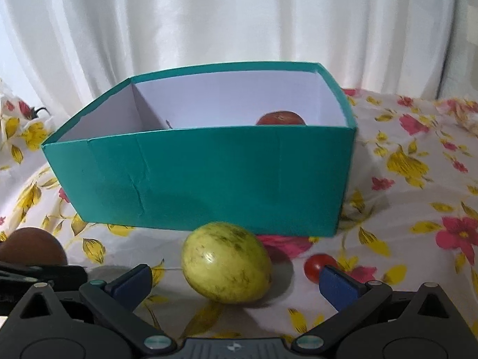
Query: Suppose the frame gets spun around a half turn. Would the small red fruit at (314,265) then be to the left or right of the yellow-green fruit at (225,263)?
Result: Left.
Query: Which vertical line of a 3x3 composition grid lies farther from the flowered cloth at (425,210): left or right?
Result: Left.
